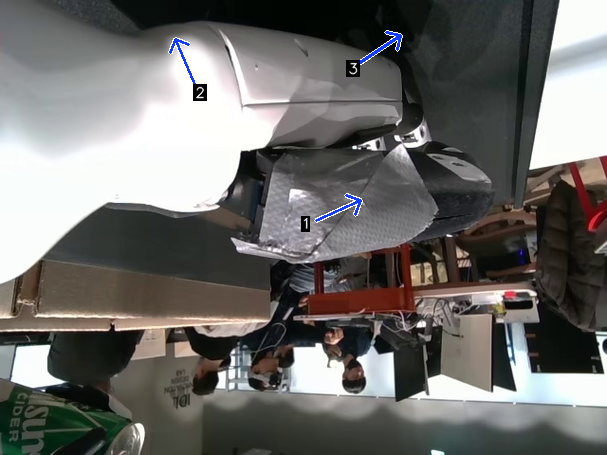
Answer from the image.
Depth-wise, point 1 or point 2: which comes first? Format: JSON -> {"result": "point 2"}
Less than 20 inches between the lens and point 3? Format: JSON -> {"result": true}
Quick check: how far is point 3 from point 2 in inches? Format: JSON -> {"result_in": 5.9}
